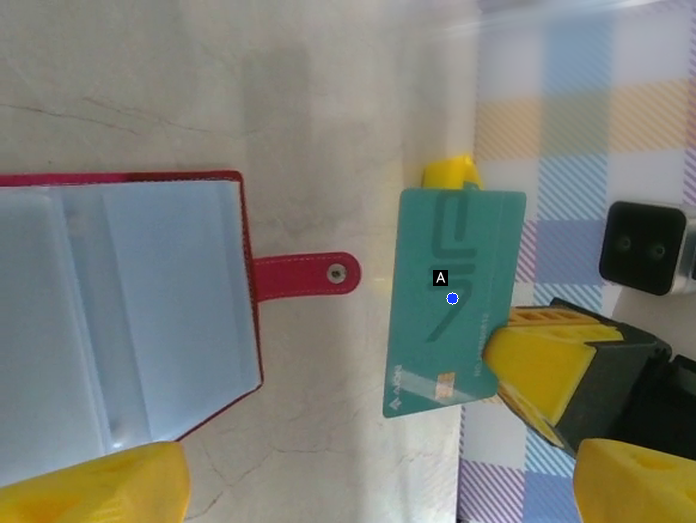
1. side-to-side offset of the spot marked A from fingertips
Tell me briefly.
Estimate: 0.028 metres right.
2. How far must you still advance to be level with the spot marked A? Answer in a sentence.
I'd say 0.086 metres.
